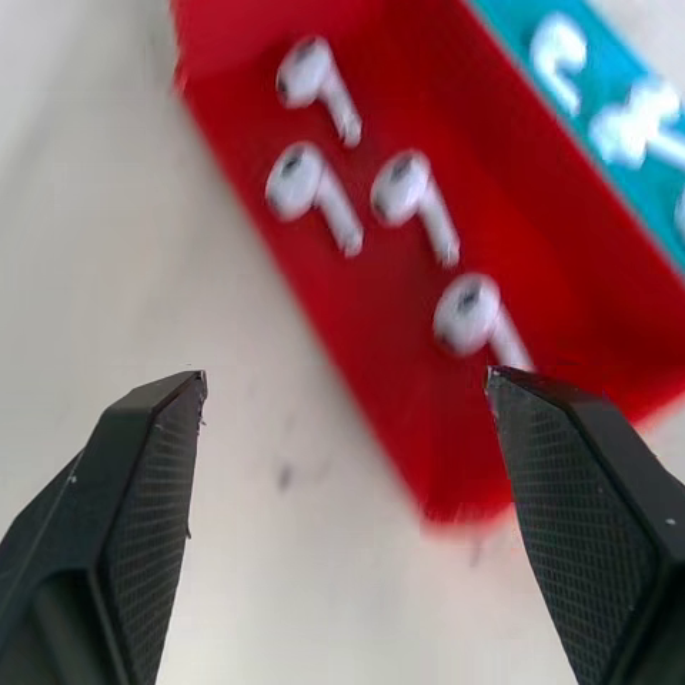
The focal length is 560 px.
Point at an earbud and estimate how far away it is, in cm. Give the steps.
Pixel: (307, 74)
Edge pixels: (295, 107), (345, 86)
Apparent size = sqrt((345 - 295)^2 + (107 - 86)^2) = 54 px
Actual size ≈ 1.7 cm
Depth = focal length * actual size / apparent size = 560 * 1.7 / 54 = 17.6 cm
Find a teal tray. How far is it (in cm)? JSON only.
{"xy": [608, 57], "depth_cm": 18.9}
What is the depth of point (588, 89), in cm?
18.4
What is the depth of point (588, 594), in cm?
6.8
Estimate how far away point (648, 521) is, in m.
0.059
